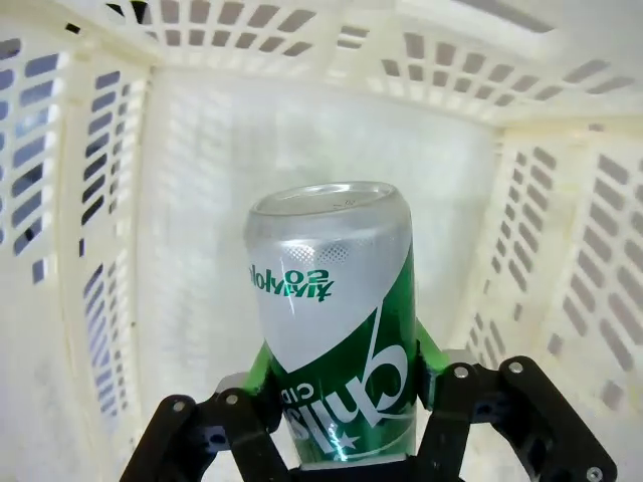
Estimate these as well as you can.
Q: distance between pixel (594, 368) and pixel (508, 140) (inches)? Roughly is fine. approx 6 inches
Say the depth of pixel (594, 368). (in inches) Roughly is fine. Close to 5 inches.
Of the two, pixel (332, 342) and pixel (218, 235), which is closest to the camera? That would be pixel (332, 342).
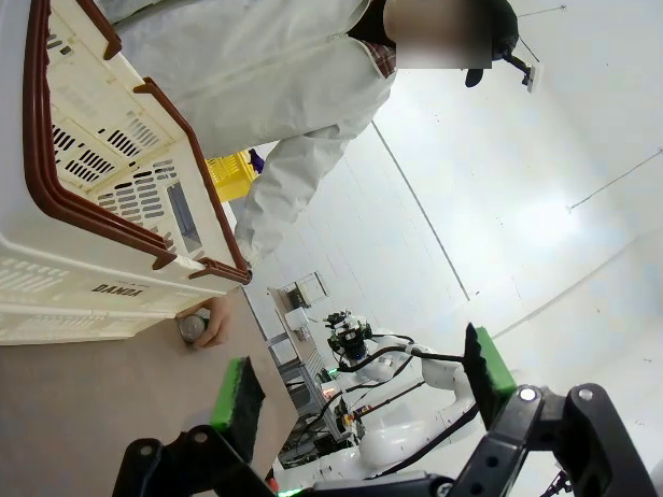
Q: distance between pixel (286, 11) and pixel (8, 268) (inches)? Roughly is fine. approx 27 inches
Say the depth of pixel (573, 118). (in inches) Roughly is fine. Close to 167 inches.
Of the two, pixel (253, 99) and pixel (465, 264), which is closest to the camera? That would be pixel (253, 99).
